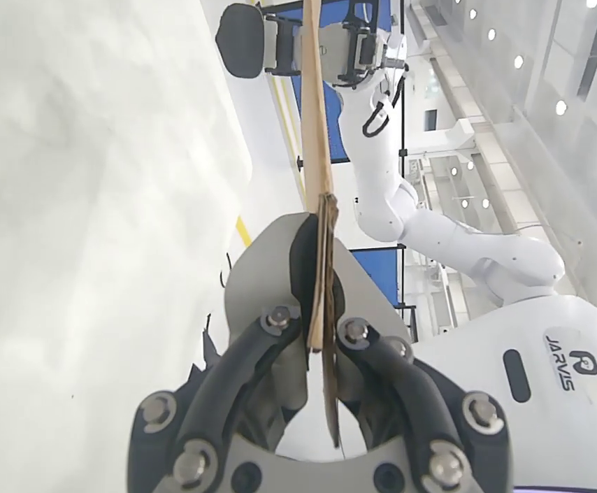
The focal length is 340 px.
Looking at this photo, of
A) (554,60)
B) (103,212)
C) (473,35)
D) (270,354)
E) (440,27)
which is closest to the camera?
(270,354)

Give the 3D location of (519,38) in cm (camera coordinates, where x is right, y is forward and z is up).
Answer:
(346.6, 483.6, 329.1)

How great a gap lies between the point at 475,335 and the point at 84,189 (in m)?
0.530

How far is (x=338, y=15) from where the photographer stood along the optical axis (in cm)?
259.9

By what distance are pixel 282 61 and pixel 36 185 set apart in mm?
237

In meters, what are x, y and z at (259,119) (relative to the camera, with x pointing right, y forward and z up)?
(-0.303, 2.627, 0.989)

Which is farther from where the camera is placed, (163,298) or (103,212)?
(163,298)

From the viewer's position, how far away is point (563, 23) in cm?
401.1

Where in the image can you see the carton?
(316, 149)

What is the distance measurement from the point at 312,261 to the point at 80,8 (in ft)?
1.243

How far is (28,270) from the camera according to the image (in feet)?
0.876

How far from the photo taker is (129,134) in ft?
1.281

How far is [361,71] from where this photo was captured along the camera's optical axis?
13.03 inches

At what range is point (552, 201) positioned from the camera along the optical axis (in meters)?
4.645

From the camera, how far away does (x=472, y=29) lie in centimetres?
581.1

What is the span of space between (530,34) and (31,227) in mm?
6522

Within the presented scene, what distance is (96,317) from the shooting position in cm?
33.1

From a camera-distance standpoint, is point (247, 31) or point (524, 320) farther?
point (524, 320)
